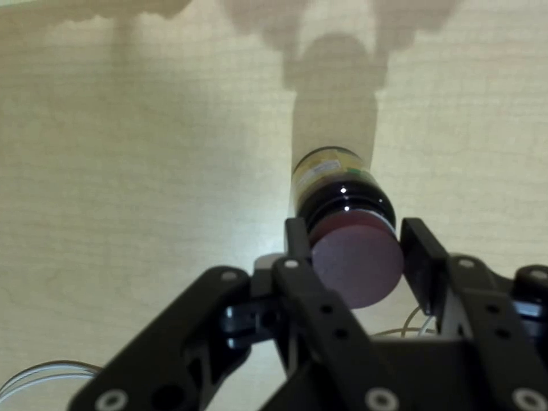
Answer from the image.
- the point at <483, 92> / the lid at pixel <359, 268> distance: 14 cm
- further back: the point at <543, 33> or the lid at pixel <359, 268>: The point at <543, 33>
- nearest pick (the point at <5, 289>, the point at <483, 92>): The point at <483, 92>
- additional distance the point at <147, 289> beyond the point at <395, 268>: 13 cm
